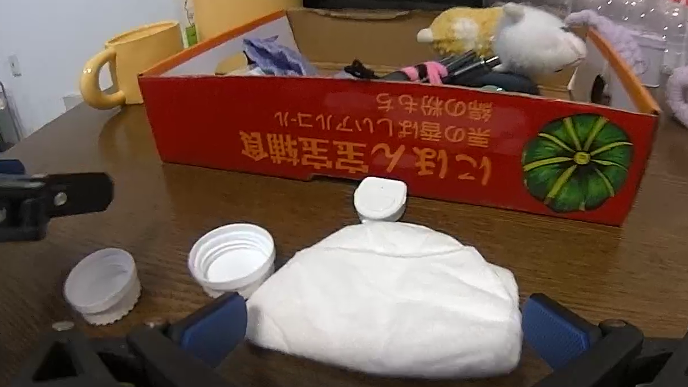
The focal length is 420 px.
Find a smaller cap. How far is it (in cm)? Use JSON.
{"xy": [380, 199], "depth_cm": 22.7}
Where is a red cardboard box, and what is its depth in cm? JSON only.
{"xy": [570, 156], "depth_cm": 20.3}
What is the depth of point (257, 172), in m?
0.271
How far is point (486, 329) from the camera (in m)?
0.142
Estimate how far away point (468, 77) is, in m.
0.237
